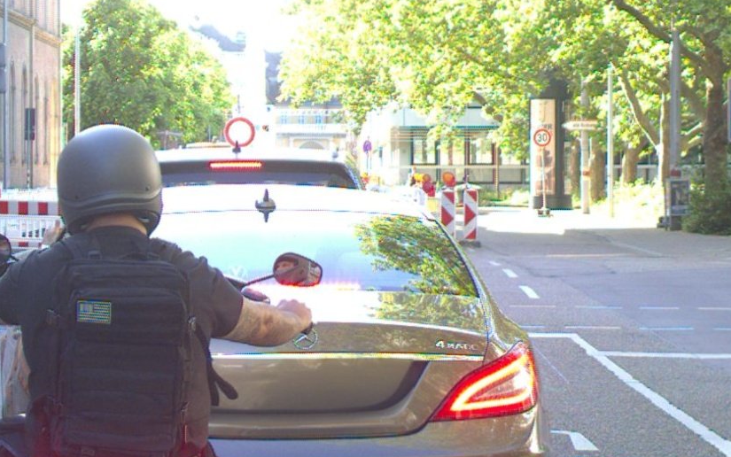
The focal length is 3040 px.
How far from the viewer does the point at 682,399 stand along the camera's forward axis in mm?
19933

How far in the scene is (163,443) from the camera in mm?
7084

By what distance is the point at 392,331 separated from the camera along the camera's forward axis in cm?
984

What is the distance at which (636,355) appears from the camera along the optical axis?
81.1 feet

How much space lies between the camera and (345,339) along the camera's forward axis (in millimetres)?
9672

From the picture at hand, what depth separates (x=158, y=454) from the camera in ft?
23.2

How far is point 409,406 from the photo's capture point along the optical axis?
379 inches
